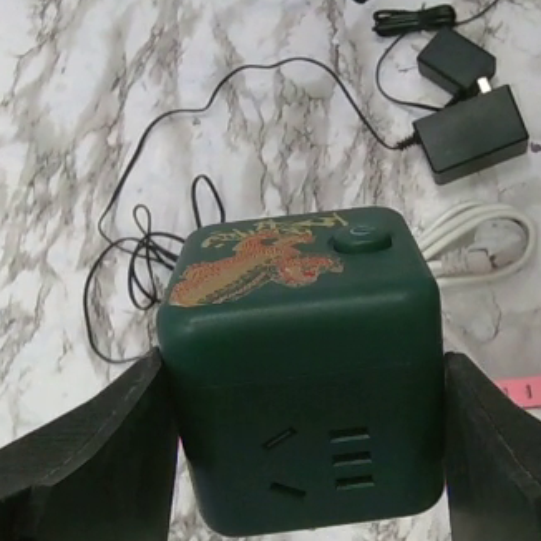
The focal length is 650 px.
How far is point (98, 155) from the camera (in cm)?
56.5
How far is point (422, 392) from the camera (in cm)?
13.1
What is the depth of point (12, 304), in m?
0.553
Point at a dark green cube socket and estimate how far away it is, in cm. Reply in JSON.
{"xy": [299, 322], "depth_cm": 12.3}
